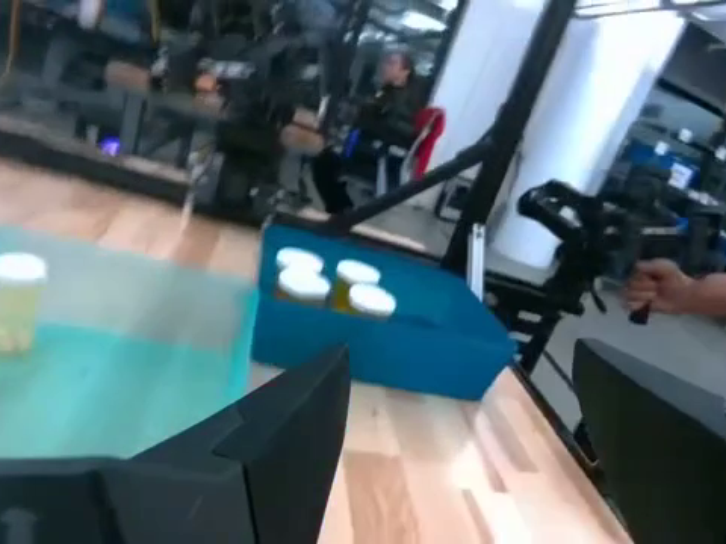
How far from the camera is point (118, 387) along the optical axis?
0.350 m

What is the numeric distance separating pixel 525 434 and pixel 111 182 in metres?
0.632

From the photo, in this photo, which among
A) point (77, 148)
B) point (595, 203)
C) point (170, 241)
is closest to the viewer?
point (170, 241)

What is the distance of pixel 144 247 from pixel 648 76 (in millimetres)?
3611

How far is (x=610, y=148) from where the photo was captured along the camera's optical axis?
3.288 meters

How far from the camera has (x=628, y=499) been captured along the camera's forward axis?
0.257ft

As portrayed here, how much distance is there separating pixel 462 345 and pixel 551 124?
10.266 ft

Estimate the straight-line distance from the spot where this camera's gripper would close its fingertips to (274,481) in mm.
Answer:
53

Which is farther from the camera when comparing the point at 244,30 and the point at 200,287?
the point at 244,30

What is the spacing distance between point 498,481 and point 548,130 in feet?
10.576

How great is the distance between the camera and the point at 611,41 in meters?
2.912

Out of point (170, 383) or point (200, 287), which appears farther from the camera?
point (200, 287)

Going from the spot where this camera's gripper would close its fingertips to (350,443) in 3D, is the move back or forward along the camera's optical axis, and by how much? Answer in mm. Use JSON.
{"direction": "forward", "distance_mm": 260}

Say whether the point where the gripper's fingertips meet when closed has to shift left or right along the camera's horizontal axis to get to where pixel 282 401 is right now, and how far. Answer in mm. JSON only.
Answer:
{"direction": "left", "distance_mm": 34}

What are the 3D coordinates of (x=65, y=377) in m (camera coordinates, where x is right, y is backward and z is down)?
(-0.196, -0.344, 0.070)

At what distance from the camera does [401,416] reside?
41.8 cm

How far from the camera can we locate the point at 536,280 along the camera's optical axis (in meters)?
0.942

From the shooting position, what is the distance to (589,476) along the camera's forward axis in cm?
41.8

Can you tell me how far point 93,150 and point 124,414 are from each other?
60.6cm

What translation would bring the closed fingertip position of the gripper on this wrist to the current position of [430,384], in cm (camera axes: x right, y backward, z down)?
(4.4, -36.0, 8.9)

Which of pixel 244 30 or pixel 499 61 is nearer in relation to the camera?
pixel 244 30

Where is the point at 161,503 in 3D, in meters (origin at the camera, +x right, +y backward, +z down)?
(-0.018, -0.045, 0.021)

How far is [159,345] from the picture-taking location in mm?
409

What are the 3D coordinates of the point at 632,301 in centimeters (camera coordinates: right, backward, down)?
(41.5, -71.2, 4.5)

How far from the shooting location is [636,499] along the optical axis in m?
0.076

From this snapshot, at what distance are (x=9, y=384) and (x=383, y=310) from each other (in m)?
0.273

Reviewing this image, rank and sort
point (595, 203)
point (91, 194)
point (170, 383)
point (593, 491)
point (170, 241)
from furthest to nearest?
point (595, 203), point (91, 194), point (170, 241), point (593, 491), point (170, 383)
